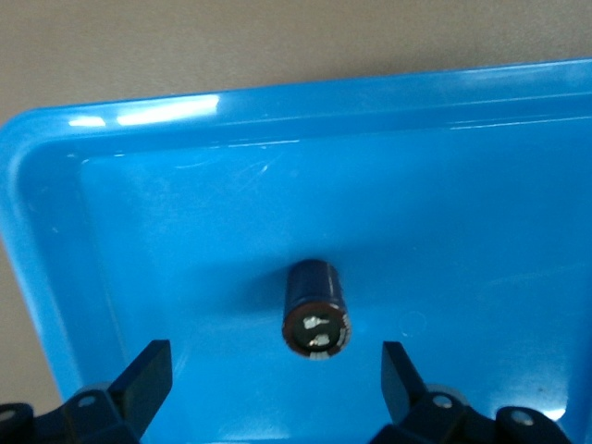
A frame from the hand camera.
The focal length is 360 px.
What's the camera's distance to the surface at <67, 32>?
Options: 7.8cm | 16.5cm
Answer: 16.5cm
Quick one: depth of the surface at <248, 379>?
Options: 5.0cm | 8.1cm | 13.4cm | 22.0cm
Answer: 22.0cm
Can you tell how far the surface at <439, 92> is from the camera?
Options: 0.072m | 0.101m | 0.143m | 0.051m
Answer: 0.143m
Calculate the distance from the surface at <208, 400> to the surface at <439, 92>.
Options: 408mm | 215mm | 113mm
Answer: 215mm
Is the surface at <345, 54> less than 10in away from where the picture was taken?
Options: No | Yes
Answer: Yes
